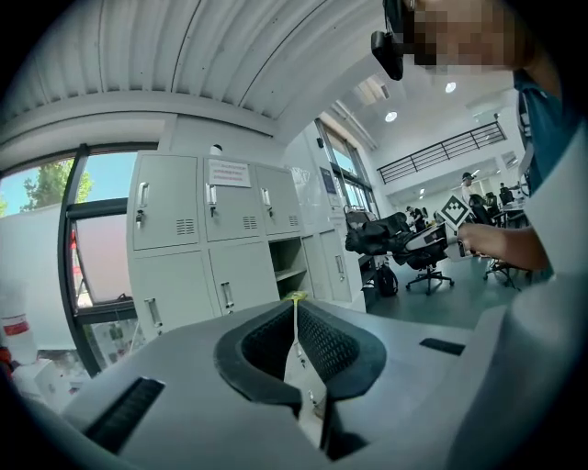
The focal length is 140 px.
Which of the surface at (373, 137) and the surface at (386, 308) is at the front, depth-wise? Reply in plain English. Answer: In the comparison between the surface at (373, 137) and the surface at (386, 308), the closer to the camera is the surface at (386, 308).
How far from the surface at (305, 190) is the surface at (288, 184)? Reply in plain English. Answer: Taking depth into account, the surface at (288, 184) and the surface at (305, 190) are 0.28 m apart.
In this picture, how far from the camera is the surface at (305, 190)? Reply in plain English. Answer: The estimated depth of the surface at (305, 190) from the camera is 1.17 m.
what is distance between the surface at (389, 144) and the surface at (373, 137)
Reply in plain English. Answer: The vector from the surface at (389, 144) to the surface at (373, 137) has a length of 0.83 m.
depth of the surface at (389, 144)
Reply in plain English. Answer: Along the camera's viewing axis, the surface at (389, 144) is 4.89 m out.
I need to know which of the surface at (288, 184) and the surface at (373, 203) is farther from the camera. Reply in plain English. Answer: From the camera's viewpoint, the farther of the surface at (288, 184) and the surface at (373, 203) is the surface at (373, 203).
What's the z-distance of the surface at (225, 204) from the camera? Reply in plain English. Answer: The surface at (225, 204) sits 0.62 m from the camera.
